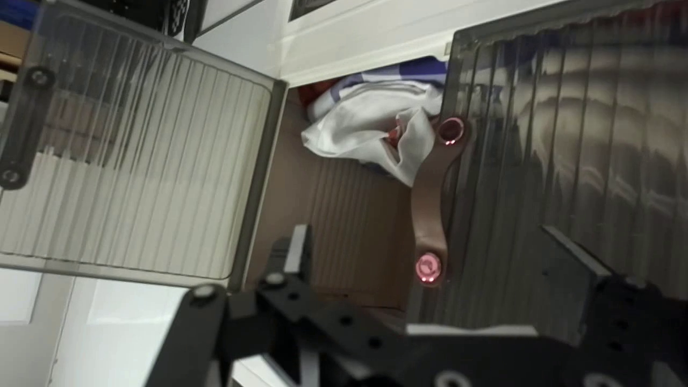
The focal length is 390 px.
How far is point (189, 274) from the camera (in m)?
0.353
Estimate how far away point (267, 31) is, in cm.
41.2
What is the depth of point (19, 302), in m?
1.787
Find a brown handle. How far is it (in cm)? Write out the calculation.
Location: (452, 130)
Edge pixels: (419, 280), (448, 119)
Size in pixels = sqrt((448 - 419)^2 + (280 - 119)^2) = 164 px
Real size ≈ 9.3 cm
Depth = focal length * real size / size in pixels = 390 * 9.3 / 164 = 22.1 cm
